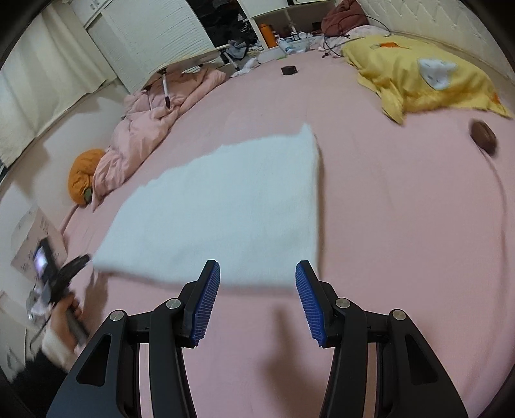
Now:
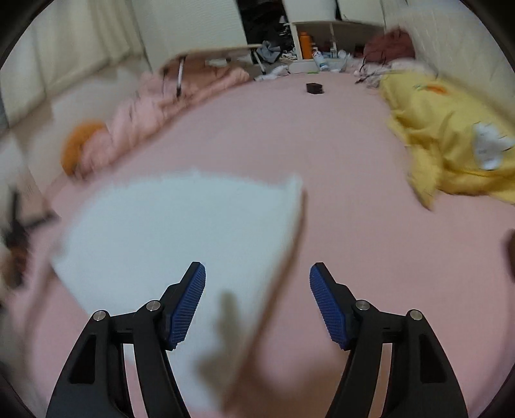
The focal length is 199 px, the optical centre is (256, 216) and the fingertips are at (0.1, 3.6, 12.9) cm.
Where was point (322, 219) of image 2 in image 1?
[331, 150]
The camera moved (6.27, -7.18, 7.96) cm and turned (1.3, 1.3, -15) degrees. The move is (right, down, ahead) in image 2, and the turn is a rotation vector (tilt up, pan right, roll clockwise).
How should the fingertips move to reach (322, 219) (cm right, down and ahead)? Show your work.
In image 1: (331, 150)
Lens distortion: too large to triangulate
Depth ≈ 21.1 cm
Right of the camera ≈ 7.3 cm
Down from the camera ≈ 0.4 cm
From the fingertips = (right, down, depth) - fingertips = (7.3, 0.4, 21.1) - (0.1, 3.6, 12.9) = (7.2, -3.2, 8.2) cm
Between the fingers? no
